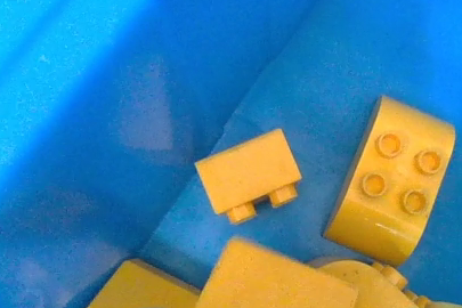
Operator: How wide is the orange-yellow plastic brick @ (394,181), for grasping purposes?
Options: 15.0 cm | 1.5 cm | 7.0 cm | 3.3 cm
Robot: 3.3 cm
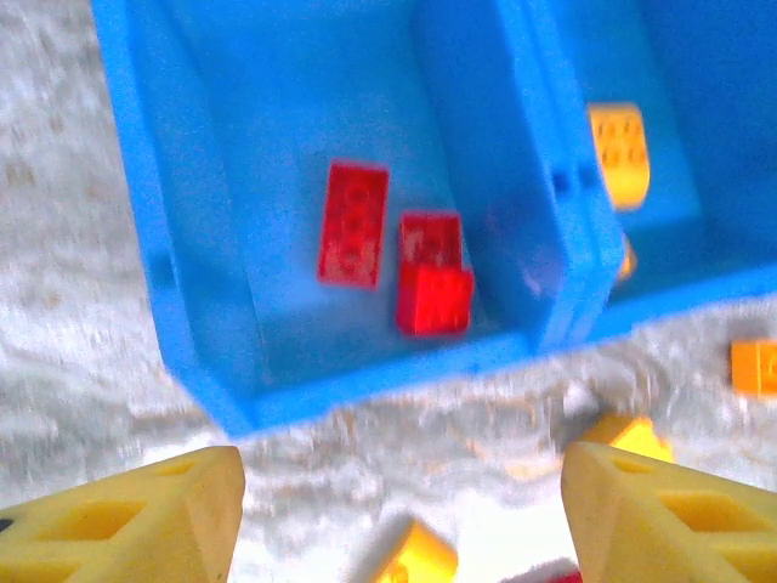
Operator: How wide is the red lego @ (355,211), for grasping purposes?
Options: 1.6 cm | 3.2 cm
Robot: 3.2 cm
